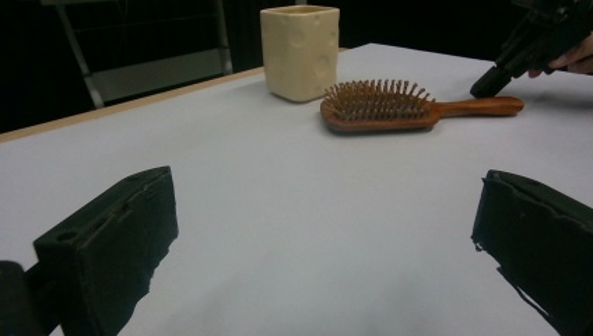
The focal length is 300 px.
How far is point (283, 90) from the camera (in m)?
0.413
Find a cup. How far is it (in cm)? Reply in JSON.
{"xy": [299, 25], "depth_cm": 35.4}
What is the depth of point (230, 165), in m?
0.289
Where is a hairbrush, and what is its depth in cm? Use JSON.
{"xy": [375, 105], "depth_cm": 32.7}
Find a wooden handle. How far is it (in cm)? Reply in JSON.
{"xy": [501, 107], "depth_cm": 35.4}
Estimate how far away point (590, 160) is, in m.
0.277
